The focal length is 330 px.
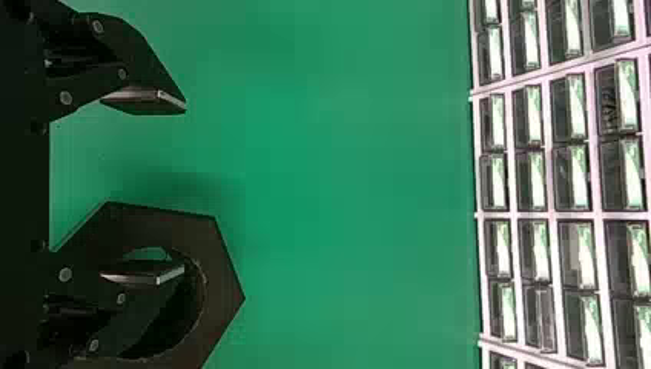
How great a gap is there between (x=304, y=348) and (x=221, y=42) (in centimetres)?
24.0

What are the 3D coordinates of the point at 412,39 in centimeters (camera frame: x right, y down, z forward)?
(10.1, -17.6, 39.1)

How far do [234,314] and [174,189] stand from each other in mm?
88

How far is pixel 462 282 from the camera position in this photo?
42.1cm

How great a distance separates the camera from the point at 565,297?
14.38 inches

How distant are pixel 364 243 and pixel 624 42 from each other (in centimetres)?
33.3

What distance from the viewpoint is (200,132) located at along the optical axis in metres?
0.223

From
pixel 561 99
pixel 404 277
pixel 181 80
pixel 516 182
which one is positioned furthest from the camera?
pixel 516 182

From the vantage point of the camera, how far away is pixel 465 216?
1.434 feet

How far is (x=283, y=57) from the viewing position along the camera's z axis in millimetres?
272

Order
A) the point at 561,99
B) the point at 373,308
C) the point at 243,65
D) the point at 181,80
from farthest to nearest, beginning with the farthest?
the point at 561,99, the point at 373,308, the point at 243,65, the point at 181,80

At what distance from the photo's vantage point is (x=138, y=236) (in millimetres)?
150

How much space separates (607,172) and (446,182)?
0.161 m

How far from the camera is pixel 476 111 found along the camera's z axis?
0.451 m

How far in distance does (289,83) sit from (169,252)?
166 millimetres

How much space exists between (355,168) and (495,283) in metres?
0.262

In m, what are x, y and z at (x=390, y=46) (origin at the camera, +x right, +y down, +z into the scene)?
(0.070, -0.156, 0.366)

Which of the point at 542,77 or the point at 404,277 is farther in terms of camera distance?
the point at 542,77

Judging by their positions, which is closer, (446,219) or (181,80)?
(181,80)

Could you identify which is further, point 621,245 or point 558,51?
point 558,51

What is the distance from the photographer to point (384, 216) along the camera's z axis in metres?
0.335

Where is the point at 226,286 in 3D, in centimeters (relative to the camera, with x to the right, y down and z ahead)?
(-5.3, 5.2, 17.3)

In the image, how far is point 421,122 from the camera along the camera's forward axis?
1.279 ft
